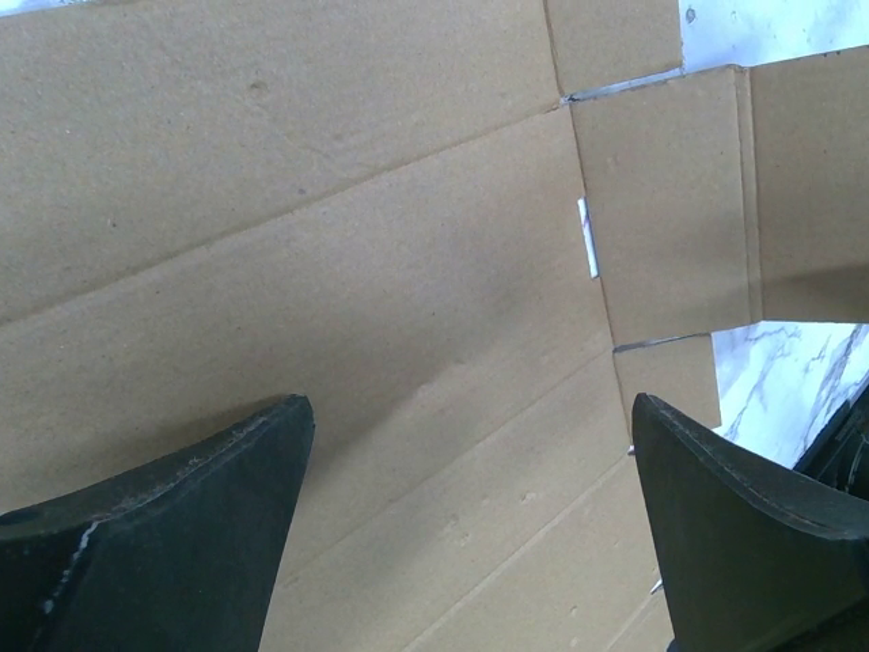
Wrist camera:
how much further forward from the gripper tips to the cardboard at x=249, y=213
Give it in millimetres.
Approximately 26 mm.
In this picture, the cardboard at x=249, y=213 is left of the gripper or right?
Left.
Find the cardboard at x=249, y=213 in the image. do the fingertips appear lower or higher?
Lower.
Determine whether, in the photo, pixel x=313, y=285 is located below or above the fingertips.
Above.
